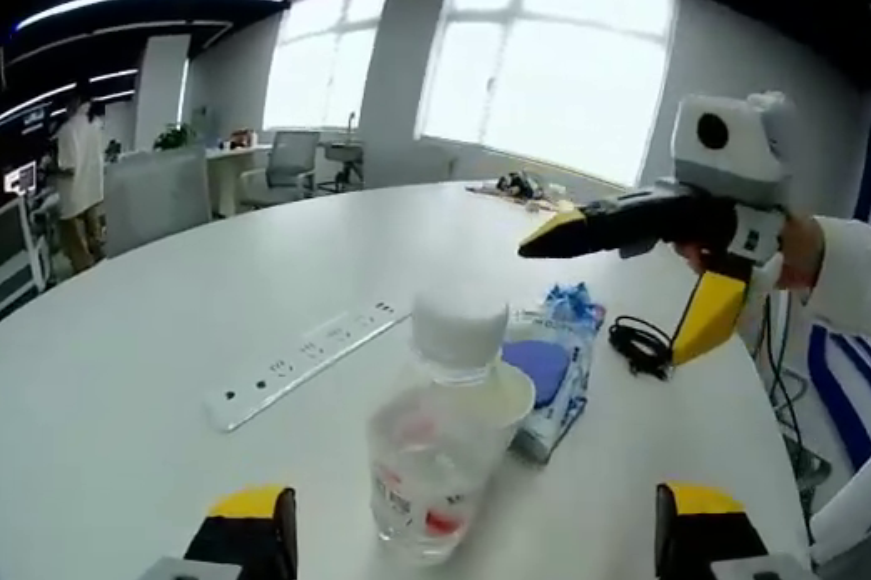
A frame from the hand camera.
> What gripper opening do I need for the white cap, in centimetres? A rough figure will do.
3 centimetres
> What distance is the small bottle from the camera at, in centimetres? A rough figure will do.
12 centimetres
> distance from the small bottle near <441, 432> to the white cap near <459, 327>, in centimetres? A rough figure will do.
4 centimetres
